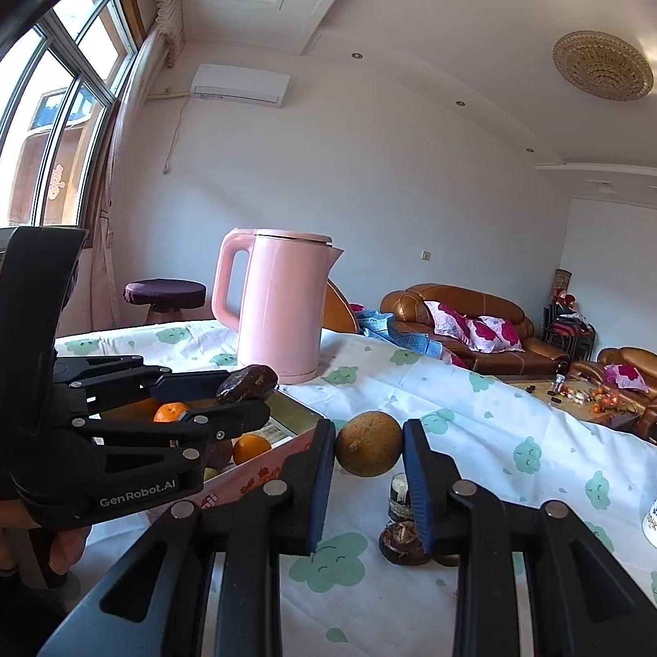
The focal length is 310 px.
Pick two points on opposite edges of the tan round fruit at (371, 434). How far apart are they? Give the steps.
Physical size ≈ 2.7 cm
Opposite edges: (359, 476), (379, 410)
Apparent size = √((379 − 359)² + (476 − 410)²) = 69 px
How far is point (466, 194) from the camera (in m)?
2.959
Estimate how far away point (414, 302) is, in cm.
267.2
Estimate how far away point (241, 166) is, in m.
2.039
